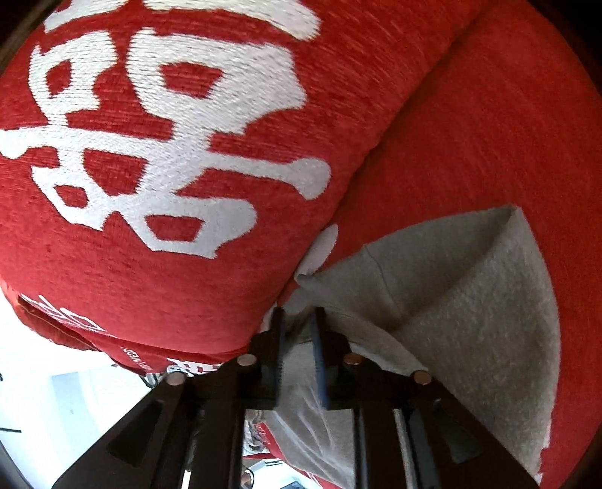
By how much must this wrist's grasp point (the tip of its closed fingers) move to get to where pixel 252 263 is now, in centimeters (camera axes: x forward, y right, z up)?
(4.2, -3.4, 3.1)

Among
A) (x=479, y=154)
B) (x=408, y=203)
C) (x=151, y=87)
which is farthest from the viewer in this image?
(x=408, y=203)

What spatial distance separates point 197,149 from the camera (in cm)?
8.0

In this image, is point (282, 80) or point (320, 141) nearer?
point (282, 80)

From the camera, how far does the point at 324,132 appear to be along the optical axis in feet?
0.310

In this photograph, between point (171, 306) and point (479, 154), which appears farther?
point (171, 306)

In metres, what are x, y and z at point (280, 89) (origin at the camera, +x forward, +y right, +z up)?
(0.069, -0.006, 0.062)

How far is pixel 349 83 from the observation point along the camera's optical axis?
0.075m

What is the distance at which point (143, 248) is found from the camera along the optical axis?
12.3 cm

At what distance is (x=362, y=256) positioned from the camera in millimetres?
150

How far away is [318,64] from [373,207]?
0.322 ft

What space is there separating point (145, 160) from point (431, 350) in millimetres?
163

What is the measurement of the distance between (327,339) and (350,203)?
0.338 ft

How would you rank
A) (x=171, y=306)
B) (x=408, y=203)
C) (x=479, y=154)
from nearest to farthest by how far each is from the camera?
(x=479, y=154) → (x=408, y=203) → (x=171, y=306)

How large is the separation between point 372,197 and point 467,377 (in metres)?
0.122

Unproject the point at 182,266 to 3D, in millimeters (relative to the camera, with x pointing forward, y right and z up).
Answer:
(151, -81, -7)

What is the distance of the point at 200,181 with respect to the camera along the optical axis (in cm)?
9.4

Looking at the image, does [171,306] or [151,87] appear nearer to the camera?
[151,87]

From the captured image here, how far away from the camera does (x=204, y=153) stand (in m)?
0.083

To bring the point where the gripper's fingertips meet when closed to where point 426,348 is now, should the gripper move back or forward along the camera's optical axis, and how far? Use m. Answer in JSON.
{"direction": "back", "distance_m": 0.028}

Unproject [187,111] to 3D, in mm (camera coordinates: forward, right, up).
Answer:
(65, -40, 53)

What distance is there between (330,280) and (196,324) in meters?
0.186

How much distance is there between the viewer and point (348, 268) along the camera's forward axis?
16.2 cm

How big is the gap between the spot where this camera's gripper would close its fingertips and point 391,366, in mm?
59

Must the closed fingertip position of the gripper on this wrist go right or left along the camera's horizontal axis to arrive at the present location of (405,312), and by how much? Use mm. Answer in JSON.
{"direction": "right", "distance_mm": 62}

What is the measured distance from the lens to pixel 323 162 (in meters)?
0.111

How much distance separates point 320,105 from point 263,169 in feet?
0.127
